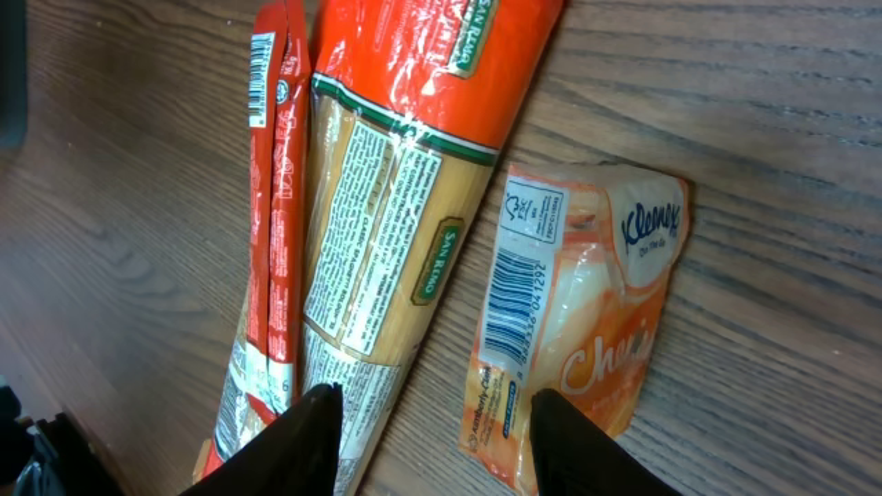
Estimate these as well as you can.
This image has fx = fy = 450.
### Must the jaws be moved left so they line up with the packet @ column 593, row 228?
no

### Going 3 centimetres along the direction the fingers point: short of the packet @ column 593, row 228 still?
no

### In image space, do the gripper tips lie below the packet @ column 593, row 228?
yes

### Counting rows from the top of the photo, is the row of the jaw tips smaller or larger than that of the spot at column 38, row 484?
smaller

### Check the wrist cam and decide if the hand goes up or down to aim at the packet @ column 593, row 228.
up

